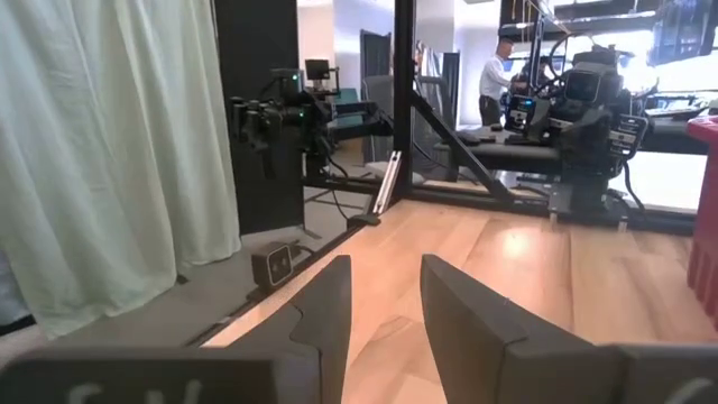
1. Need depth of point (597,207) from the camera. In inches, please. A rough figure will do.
25 in
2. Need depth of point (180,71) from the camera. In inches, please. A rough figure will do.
79 in
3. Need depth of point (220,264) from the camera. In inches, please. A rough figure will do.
94 in
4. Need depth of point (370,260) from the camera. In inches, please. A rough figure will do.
21 in
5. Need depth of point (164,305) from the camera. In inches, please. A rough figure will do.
76 in
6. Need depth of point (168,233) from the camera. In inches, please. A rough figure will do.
80 in
